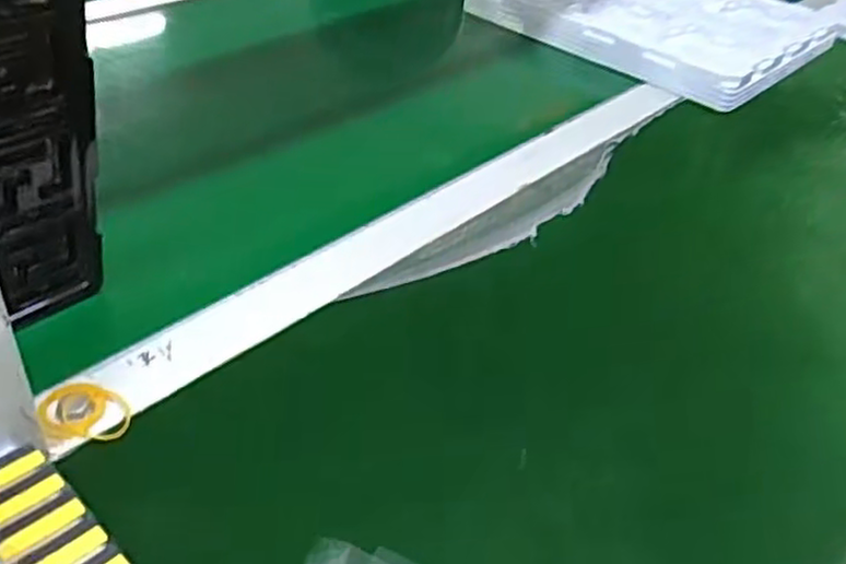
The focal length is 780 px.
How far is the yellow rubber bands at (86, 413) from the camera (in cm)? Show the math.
Edges: (35, 411), (132, 413)
Real span ≈ 4.8 cm
Apparent span = √((132 − 35)² + (413 − 411)²) = 97 px
Distance from the camera = focal length × real span / apparent span = 780 × 4.8 / 97 = 38.6 cm
